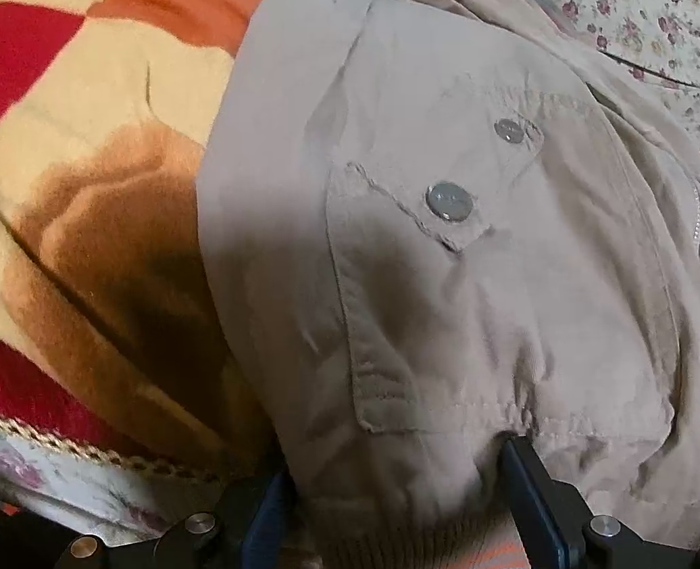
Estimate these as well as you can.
Prompt: Which would the camera see as farther away: the surface at 526,263 or the surface at 312,440?
Response: the surface at 526,263

Prompt: Taking 24 centimetres as the threshold, is the surface at 330,78 beyond it from the camera? True or false?
Response: false

Prompt: How far does the surface at 312,186 sit from the surface at 312,440? In cm, please.
Response: around 6.7 centimetres

